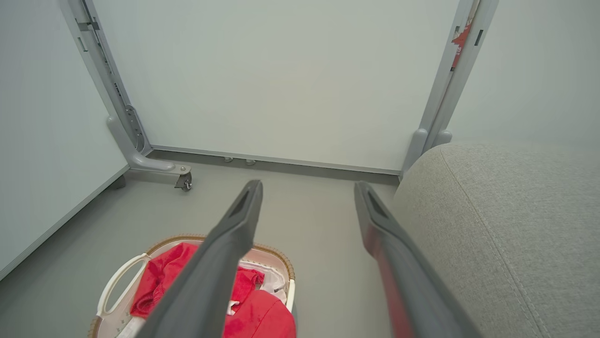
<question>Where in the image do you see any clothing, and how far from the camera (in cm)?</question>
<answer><159, 277>, 42.5 centimeters</answer>
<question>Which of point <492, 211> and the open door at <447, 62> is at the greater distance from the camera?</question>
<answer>I can't tell, because I don't see any open door.</answer>
